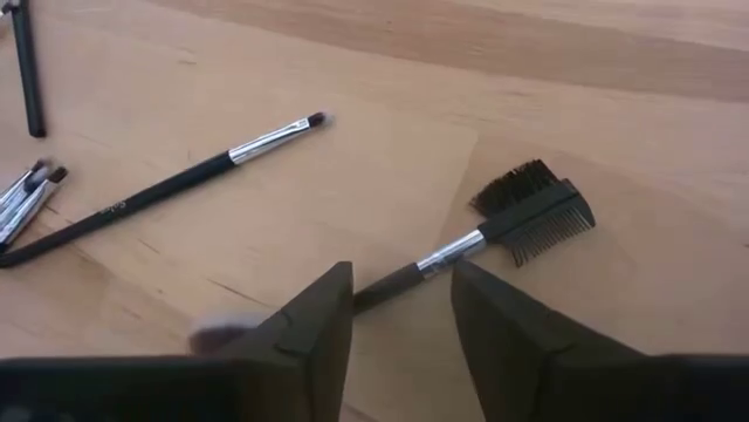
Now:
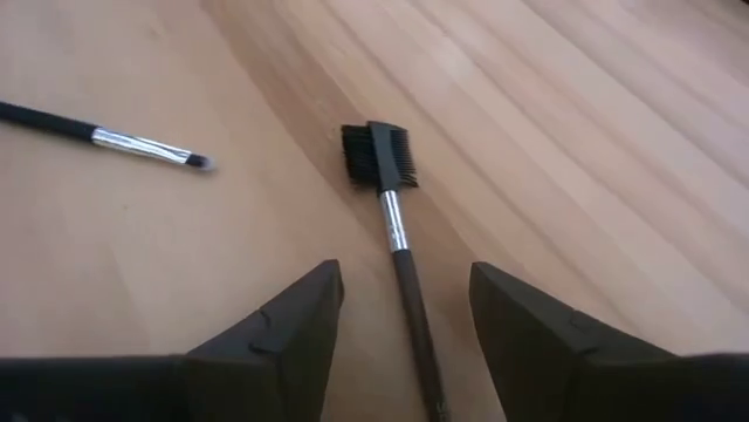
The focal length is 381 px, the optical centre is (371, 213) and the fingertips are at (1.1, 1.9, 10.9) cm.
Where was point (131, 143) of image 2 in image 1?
[260, 144]
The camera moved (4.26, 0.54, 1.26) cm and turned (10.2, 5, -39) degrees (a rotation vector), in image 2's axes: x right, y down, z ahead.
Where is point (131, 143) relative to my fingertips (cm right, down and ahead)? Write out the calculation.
Match in image 1: (260, 144)
Lens distortion: small
Corrected for the turn = (260, 144) rotated by (-10.2, -5, 39) degrees = (276, 142)
Parallax in x = 276 - 131 = 145 px
Pixels from centre = 276 - 371 = -95 px
Depth = (focal length * move right - pixels from centre * move ahead) / parallax = (381 * 4.26 - (-95) * 1.26) / 145 = (1623.06 - (-119.7)) / 145 = 1742.76 / 145 = 12.0 cm
Right of the camera = (x - centre x) * depth / focal length = (131 - 371) * 12.0 / 381 = -7.6 cm
Down from the camera = (y - centre y) * depth / focal length = (143 - 213) * 12.0 / 381 = -2.2 cm
From the fingertips = (right, down, depth) - fingertips = (-7.6, -2.2, 12.0) - (1.1, 1.9, 10.9) = (-8.7, -4.1, 1.1) cm
Would closing now pinch that exact spot? no
